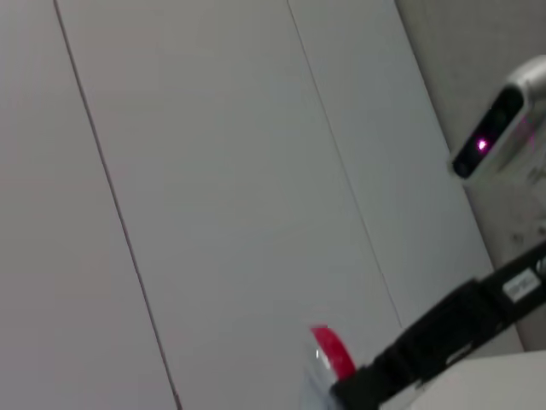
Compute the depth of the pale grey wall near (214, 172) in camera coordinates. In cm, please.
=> Relative to the camera, the pale grey wall near (214, 172) sits at a depth of 53 cm.
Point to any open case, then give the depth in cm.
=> I can't see the open case here.
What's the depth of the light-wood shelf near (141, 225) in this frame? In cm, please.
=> I can't see the light-wood shelf here.
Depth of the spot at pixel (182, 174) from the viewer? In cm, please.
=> In this image, the depth of the spot at pixel (182, 174) is roughly 51 cm.
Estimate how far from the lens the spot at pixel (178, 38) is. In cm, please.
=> From the lens, the spot at pixel (178, 38) is about 54 cm away.
